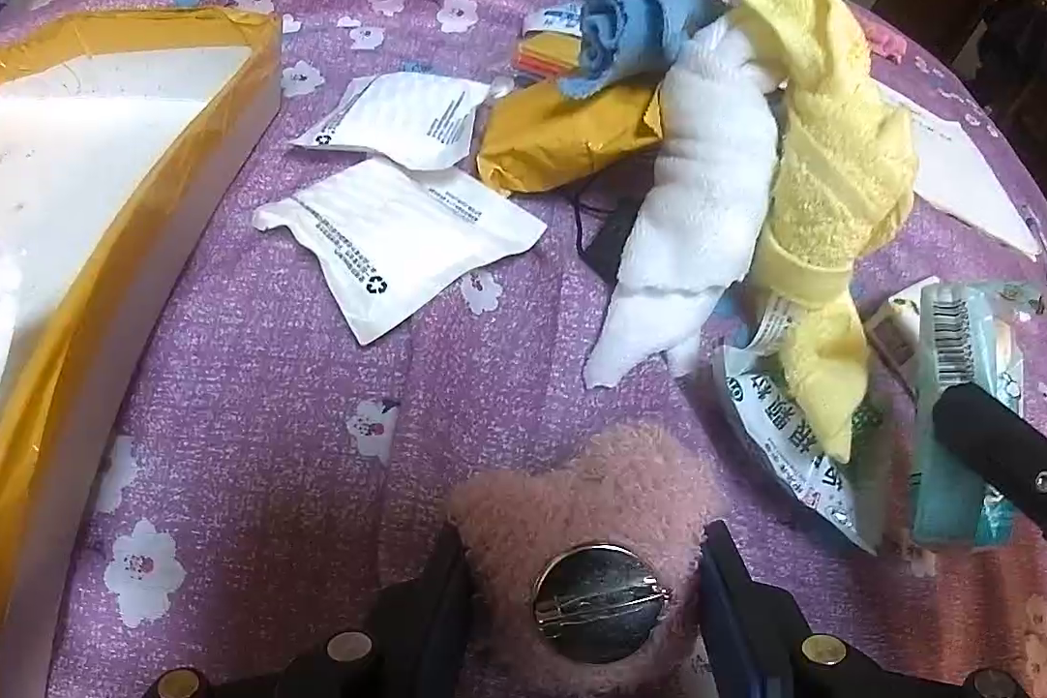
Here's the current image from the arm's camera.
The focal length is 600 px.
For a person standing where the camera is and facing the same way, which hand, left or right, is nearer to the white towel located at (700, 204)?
right
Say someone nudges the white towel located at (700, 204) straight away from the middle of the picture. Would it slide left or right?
right
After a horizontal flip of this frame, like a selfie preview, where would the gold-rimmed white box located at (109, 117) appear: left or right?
right
